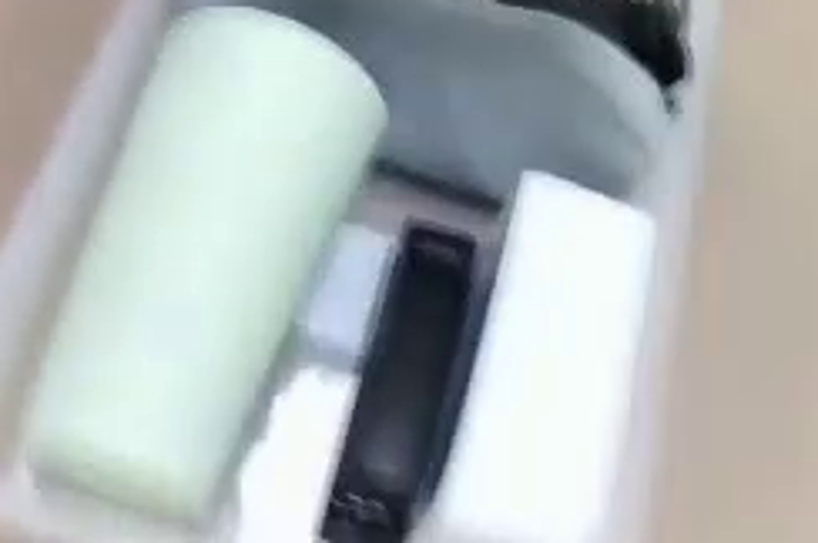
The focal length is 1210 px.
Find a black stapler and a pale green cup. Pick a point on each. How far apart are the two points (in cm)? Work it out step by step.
Black stapler: pixel (403, 383), depth ~ 41.3 cm
Pale green cup: pixel (199, 253), depth ~ 36.2 cm
Offset across the image ~ 7.4 cm
Depth offset = 41.3 - 36.2 = 5.1 cm
Straight-line distance = sqrt(offset across the image**2 + depth offset**2) = sqrt(7.4**2 + 5.1**2) = 9.0 cm
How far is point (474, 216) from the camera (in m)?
0.480
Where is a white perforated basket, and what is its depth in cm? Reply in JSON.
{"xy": [45, 293], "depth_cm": 36.7}
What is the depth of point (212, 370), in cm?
35.7
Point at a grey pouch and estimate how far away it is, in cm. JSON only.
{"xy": [471, 82], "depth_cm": 42.4}
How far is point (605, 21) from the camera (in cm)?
42.3
